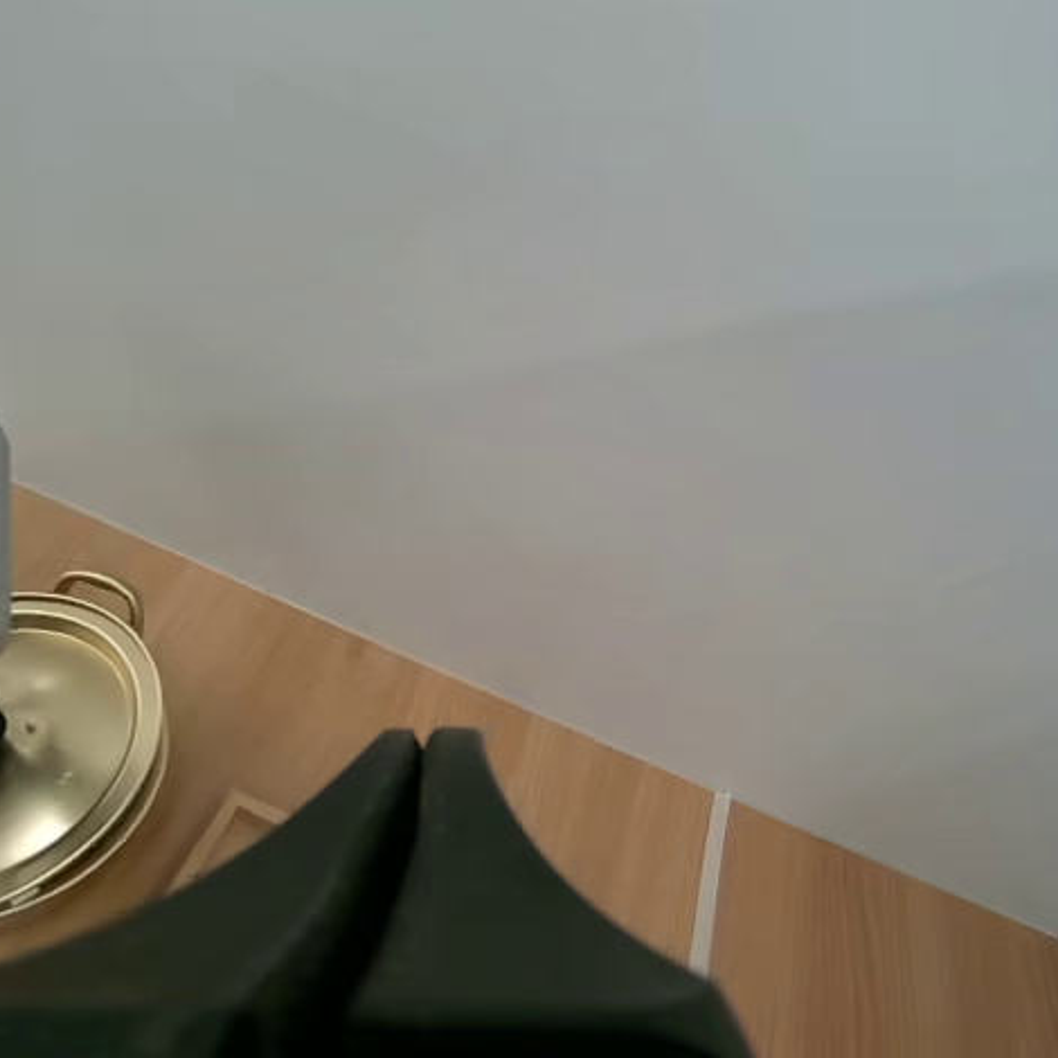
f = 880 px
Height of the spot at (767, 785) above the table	2.8 centimeters.
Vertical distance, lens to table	50.9 centimeters.
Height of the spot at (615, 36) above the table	41.5 centimeters.
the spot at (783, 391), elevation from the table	30.5 centimeters.
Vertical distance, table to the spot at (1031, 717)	18.0 centimeters.
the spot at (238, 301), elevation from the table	23.0 centimeters.
